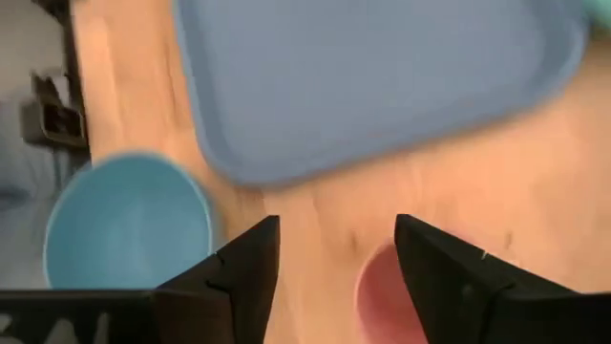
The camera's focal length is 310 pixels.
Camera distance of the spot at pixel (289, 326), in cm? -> 27.2 centimeters
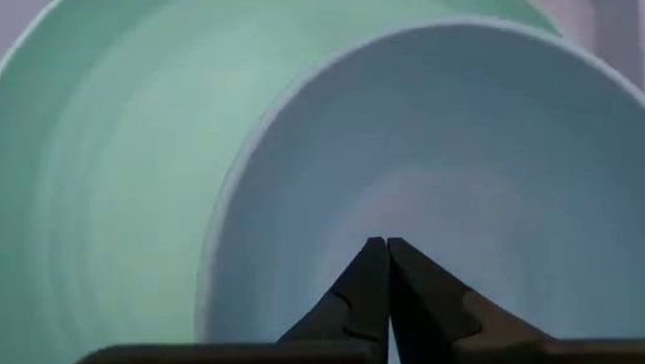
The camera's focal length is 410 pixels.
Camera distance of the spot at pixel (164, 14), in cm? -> 17.0 centimeters
